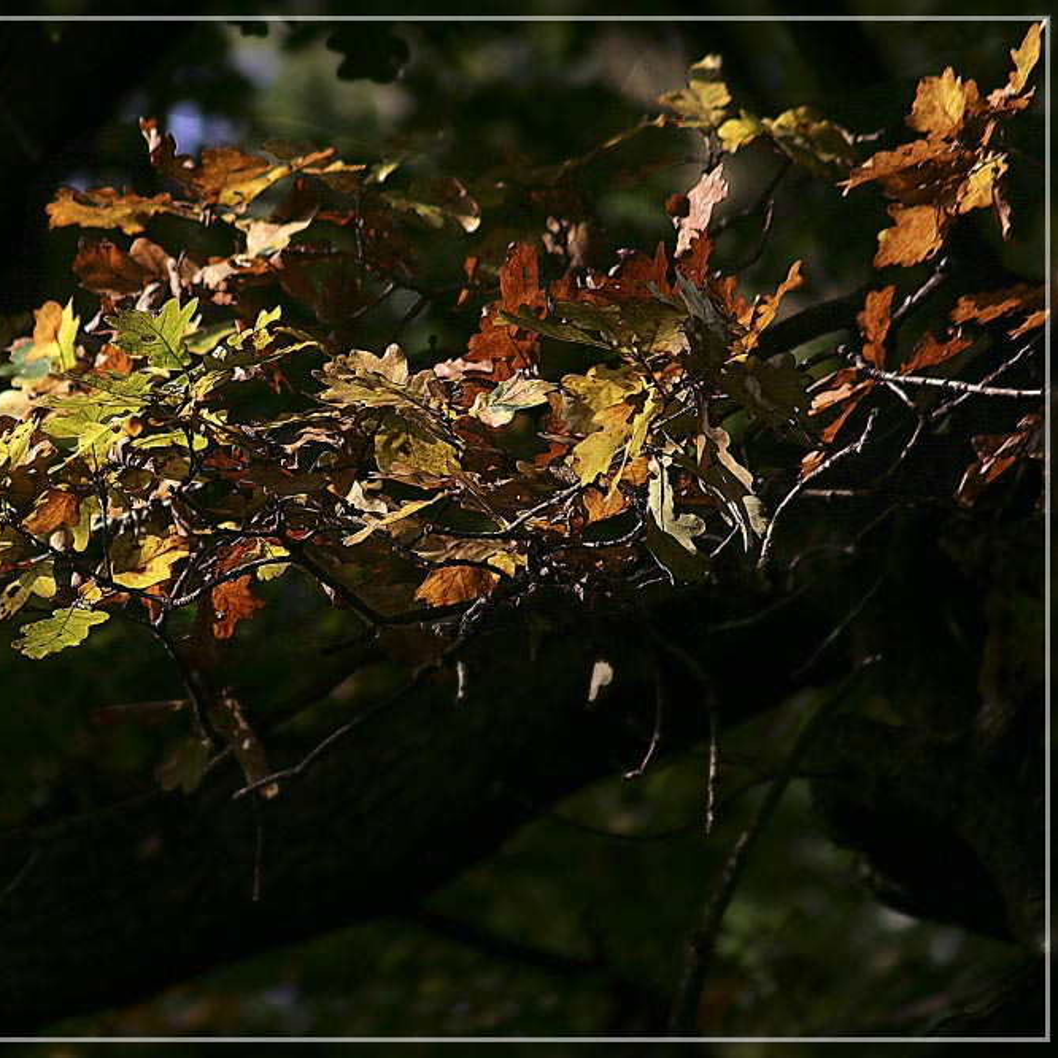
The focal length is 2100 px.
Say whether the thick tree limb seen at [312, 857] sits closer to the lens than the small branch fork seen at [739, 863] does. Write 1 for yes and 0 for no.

0

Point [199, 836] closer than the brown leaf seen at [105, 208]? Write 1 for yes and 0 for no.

0

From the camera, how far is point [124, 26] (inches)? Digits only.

90

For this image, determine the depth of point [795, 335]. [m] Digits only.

1.38

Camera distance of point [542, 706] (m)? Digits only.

1.93

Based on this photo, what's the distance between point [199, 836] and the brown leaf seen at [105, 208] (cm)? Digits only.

72

